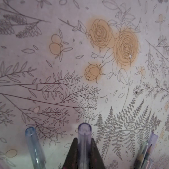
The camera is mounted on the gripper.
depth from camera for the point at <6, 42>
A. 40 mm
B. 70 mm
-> B
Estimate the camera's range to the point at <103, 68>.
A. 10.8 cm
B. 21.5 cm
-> A
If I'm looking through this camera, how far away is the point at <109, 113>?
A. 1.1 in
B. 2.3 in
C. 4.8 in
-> C
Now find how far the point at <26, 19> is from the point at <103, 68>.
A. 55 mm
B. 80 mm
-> B
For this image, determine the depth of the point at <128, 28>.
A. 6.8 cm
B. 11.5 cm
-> B
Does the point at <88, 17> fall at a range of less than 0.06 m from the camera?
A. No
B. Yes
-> A
